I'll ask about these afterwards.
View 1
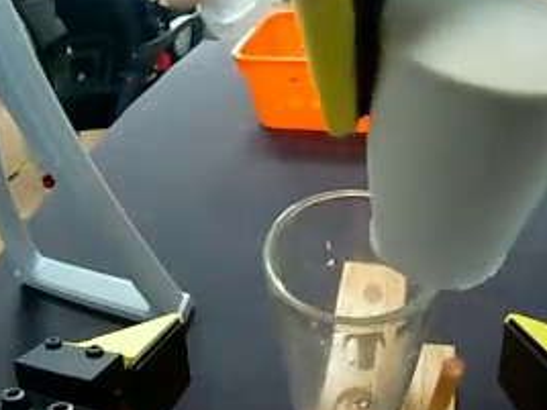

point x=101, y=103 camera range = 47 inches
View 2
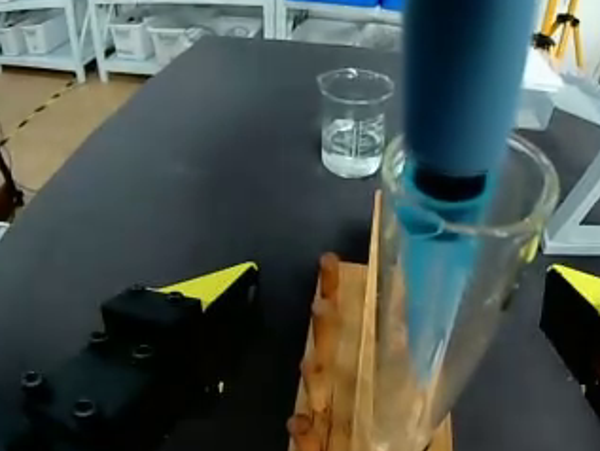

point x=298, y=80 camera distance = 20 inches
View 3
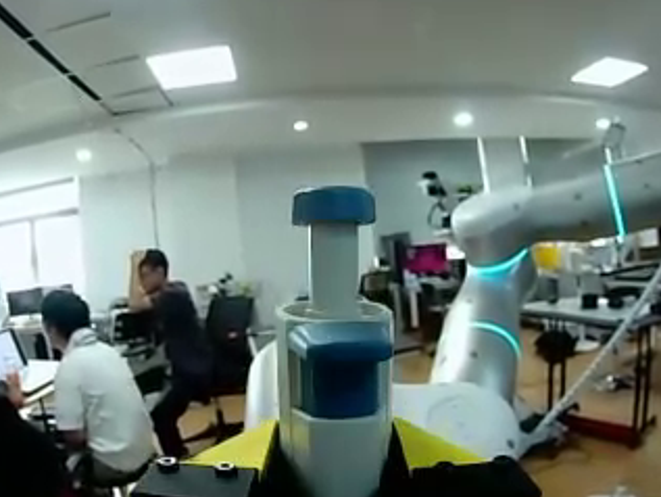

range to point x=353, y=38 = 112 inches
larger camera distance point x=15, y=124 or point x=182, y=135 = Point x=182, y=135
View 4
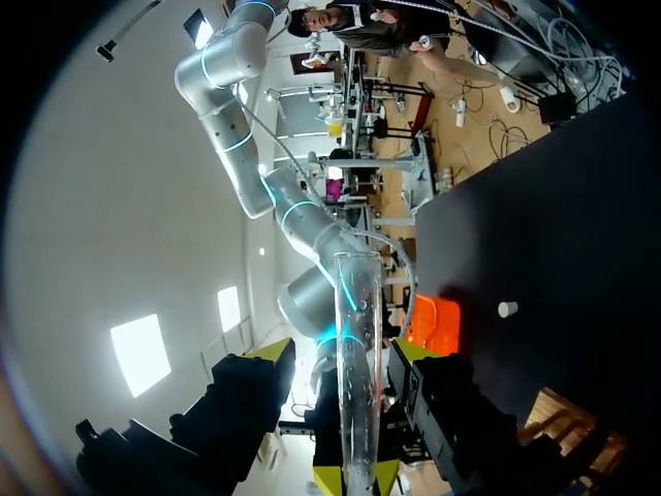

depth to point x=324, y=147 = 208 inches
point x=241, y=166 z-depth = 19 inches
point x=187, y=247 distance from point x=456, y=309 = 101 inches
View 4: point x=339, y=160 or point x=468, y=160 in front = Point x=468, y=160
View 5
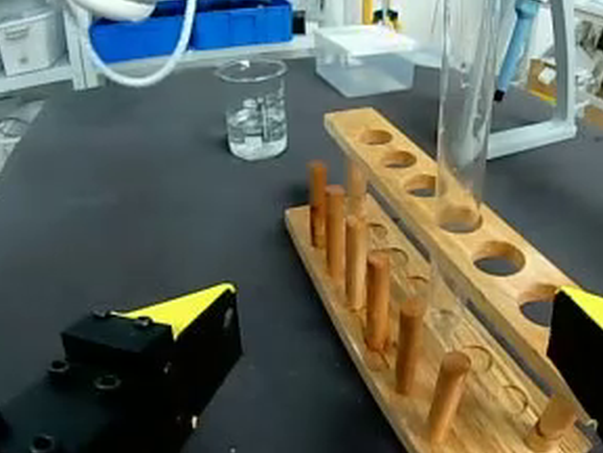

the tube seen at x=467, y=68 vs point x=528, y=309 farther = Point x=528, y=309
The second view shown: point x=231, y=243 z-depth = 12 inches
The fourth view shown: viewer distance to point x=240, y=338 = 125 inches
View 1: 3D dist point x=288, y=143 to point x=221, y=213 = 4 inches
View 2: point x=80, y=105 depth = 79 inches
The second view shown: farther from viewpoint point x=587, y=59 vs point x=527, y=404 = Point x=587, y=59
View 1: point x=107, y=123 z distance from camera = 49 inches
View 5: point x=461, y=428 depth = 7 inches
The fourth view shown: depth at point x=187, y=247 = 80 inches
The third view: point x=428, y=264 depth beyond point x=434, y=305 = 35 inches
